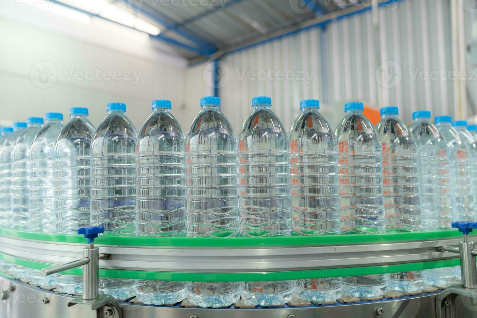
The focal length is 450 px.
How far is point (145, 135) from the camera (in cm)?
67.6
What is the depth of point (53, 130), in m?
0.762
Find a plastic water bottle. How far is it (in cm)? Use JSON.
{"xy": [211, 193], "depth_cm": 66.3}
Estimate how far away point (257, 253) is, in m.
0.611
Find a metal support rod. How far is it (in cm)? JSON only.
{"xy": [91, 274], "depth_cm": 61.0}
